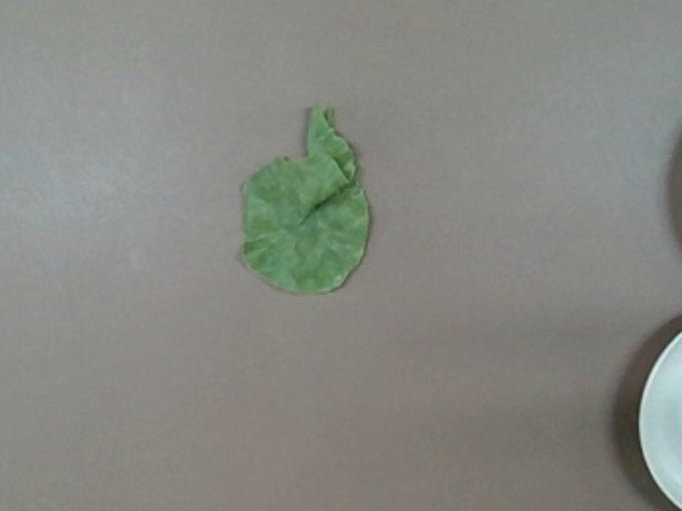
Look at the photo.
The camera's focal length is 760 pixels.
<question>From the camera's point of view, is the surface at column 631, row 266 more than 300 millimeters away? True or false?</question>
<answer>true</answer>
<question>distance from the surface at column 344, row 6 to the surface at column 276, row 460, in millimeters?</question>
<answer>379 millimeters</answer>
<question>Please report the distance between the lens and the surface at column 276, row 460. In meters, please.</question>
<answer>0.641 meters</answer>
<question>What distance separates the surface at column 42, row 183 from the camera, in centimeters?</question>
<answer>62.6 centimeters</answer>
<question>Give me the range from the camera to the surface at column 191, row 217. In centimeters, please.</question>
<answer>63.2 centimeters</answer>
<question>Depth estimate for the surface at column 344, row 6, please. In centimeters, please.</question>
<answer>63.1 centimeters</answer>
